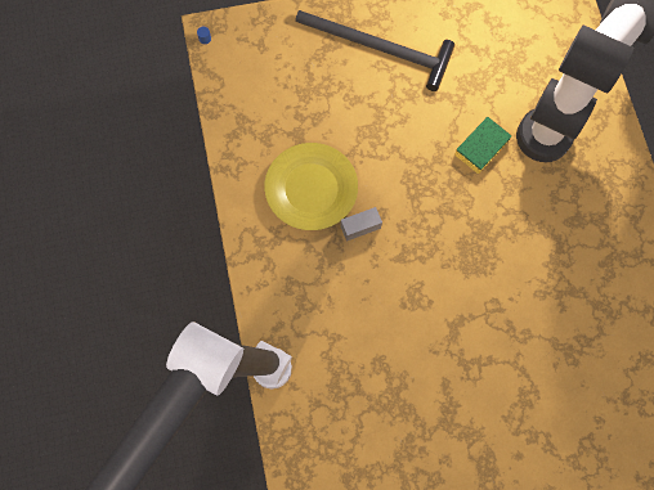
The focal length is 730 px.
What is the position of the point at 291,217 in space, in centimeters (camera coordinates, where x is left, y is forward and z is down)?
(6.9, 142.3, -5.2)

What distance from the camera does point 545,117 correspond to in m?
1.353

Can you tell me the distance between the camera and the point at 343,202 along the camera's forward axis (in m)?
1.435

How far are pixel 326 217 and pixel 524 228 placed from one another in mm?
390

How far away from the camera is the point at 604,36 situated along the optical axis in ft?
3.986

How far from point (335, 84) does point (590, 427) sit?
83.4 centimetres

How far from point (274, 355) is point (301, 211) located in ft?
1.134

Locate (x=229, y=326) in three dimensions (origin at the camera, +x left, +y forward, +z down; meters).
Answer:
(0.266, 2.002, 0.222)

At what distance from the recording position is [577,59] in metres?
1.215

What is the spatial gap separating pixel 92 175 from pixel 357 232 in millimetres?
1052

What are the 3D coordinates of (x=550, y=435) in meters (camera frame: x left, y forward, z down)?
(-0.406, 1.323, 0.346)

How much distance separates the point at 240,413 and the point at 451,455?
0.775 m

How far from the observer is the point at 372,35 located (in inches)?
60.43

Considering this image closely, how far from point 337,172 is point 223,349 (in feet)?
2.523

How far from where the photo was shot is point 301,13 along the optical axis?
60.63 inches

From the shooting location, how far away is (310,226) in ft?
4.642

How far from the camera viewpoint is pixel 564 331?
1.379 metres

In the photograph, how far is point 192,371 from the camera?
28.96 inches
